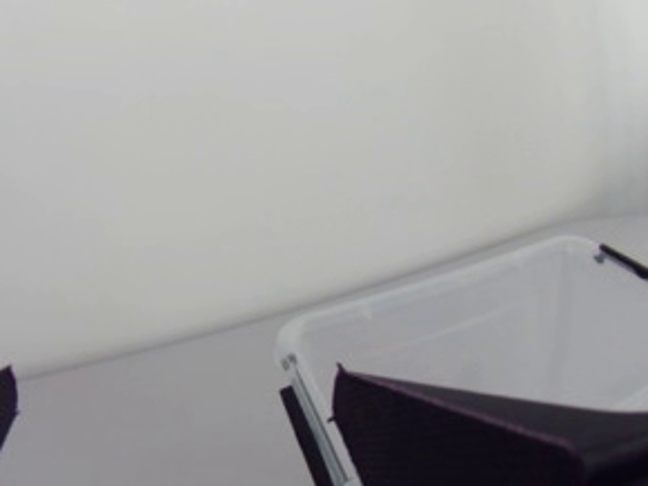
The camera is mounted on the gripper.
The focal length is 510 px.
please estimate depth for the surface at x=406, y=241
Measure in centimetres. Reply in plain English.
The surface at x=406, y=241 is at a depth of 76.5 centimetres.
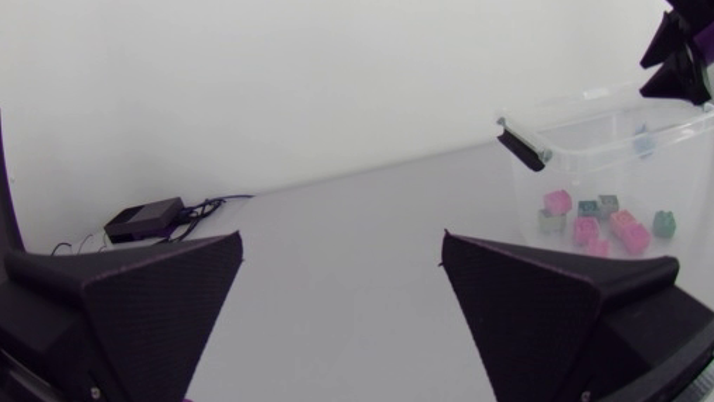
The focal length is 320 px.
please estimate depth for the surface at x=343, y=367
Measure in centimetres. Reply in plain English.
The surface at x=343, y=367 is at a depth of 30.3 centimetres.
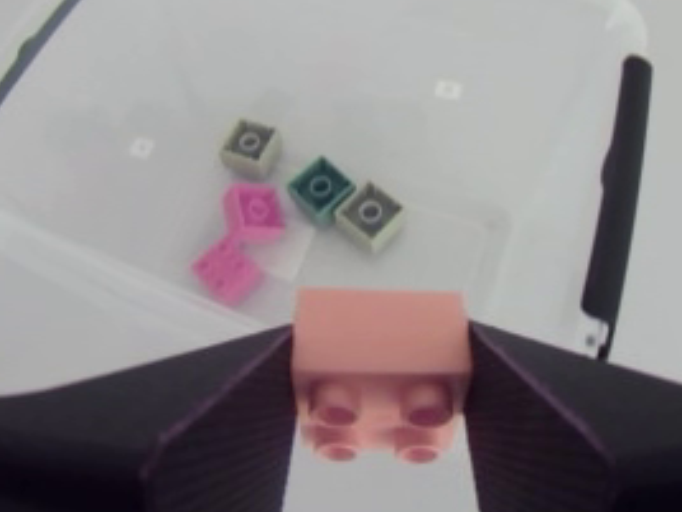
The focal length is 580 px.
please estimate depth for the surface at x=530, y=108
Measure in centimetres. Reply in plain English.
The surface at x=530, y=108 is at a depth of 27.6 centimetres.
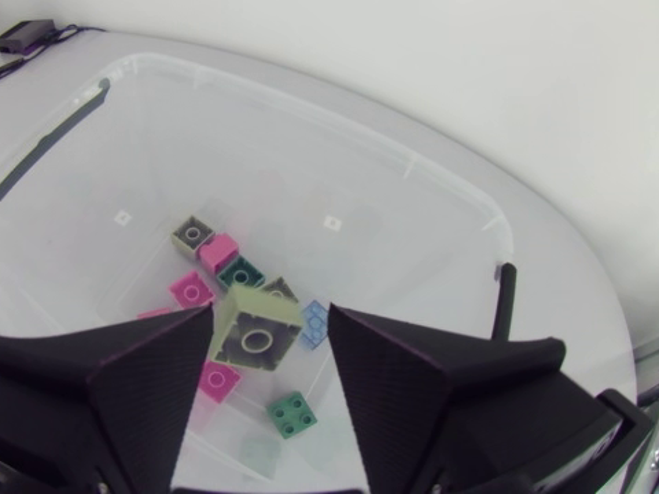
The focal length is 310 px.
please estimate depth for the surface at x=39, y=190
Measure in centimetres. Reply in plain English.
The surface at x=39, y=190 is at a depth of 26.6 centimetres.
